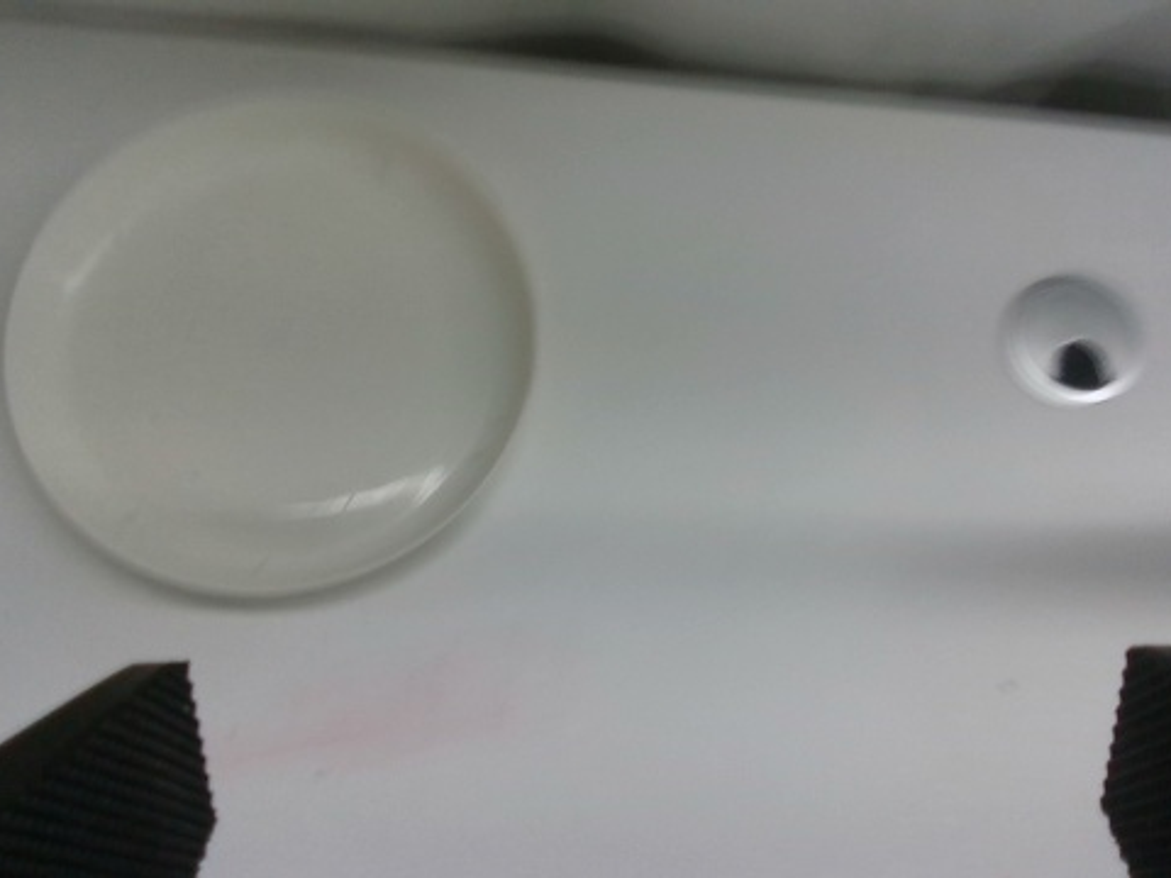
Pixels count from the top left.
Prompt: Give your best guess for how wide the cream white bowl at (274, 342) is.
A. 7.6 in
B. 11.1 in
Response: A

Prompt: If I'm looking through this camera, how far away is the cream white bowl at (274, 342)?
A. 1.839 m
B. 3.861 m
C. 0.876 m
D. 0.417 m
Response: D

